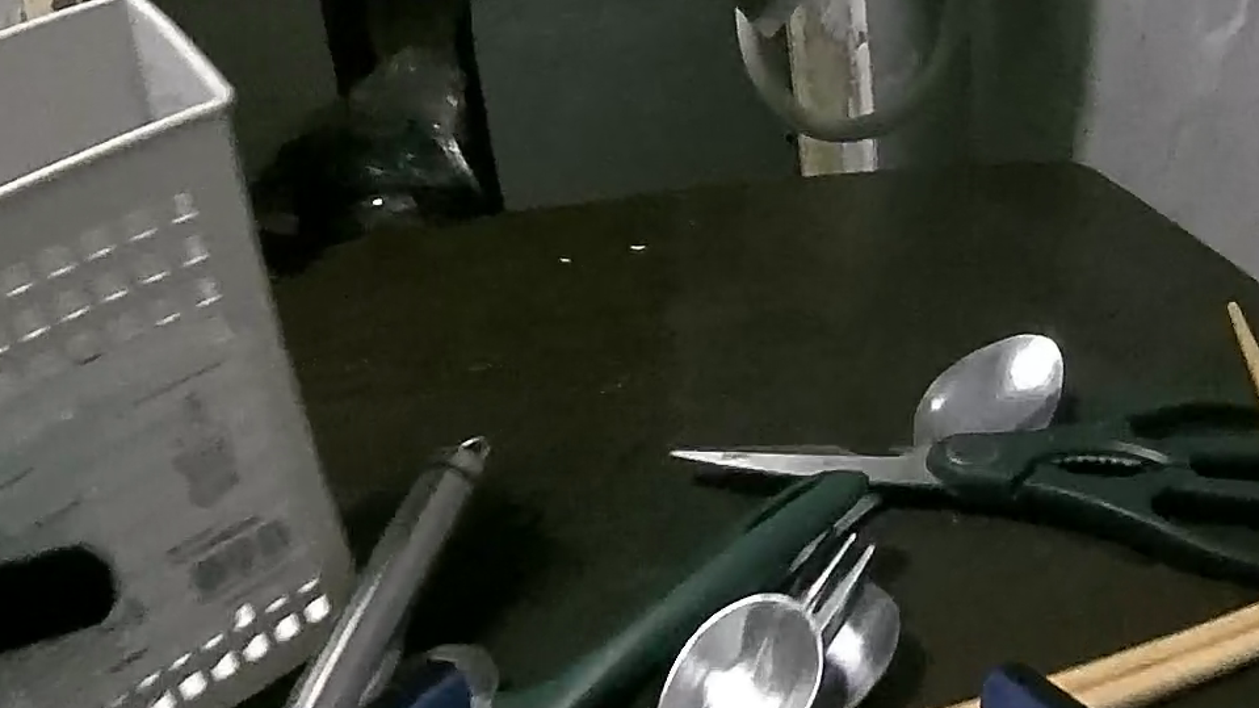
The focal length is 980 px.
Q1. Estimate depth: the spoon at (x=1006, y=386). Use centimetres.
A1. Depth: 27.9 cm.

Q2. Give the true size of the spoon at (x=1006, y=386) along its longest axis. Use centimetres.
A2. Roughly 4.4 cm.

